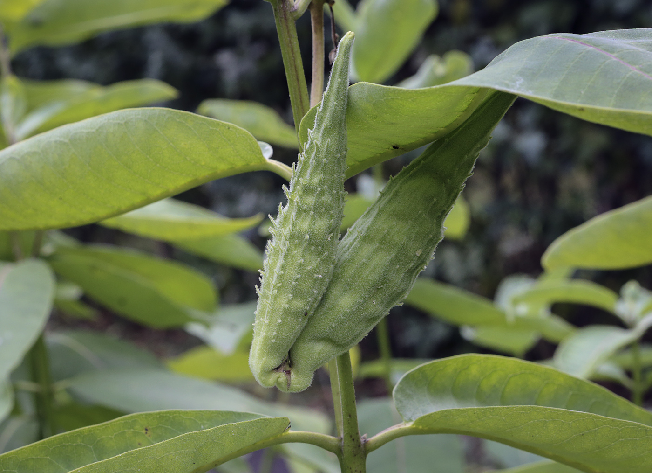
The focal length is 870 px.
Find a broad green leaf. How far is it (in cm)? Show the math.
Position in the image: (479, 310)
Endpoints: (407, 295), (570, 332)
Size in the image = √((570 - 407)² + (332 - 295)²) = 167 px
Real size ≈ 7.9 cm
Depth = focal length · real size / size in the image = 870 · 7.9 / 167 = 41.2 cm
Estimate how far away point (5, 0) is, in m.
0.426
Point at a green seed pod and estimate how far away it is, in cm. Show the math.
Position in the image: (304, 234)
Endpoints: (265, 386), (350, 32)
Size in the image = √((350 - 265)² + (386 - 32)²) = 364 px
Real size ≈ 10.0 cm
Depth = focal length · real size / size in the image = 870 · 10.0 / 364 = 23.9 cm
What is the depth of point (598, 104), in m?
0.219
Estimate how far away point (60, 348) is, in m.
0.418
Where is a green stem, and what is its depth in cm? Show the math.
Position in the image: (44, 388)
Endpoints: (39, 336), (47, 436)
Size in the image = √((47 - 39)² + (436 - 336)²) = 100 px
Real size ≈ 4.3 cm
Depth = focal length · real size / size in the image = 870 · 4.3 / 100 = 37.4 cm
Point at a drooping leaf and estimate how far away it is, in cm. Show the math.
Position in the image: (139, 284)
Endpoints: (50, 258), (214, 308)
Size in the image = √((214 - 50)² + (308 - 258)²) = 171 px
Real size ≈ 7.7 cm
Depth = focal length · real size / size in the image = 870 · 7.7 / 171 = 39.2 cm
